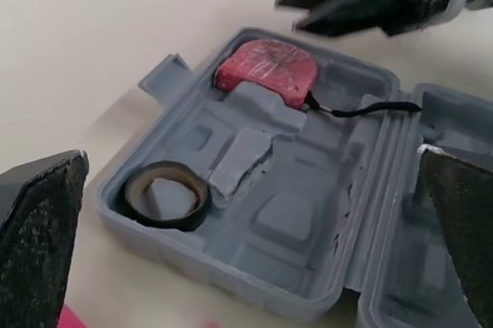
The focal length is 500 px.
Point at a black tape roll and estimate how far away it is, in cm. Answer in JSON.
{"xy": [167, 169], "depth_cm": 24.5}
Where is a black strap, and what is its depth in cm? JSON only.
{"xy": [401, 107], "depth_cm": 29.1}
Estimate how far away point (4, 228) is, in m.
0.066
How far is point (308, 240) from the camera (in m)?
0.231
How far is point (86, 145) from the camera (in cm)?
27.3
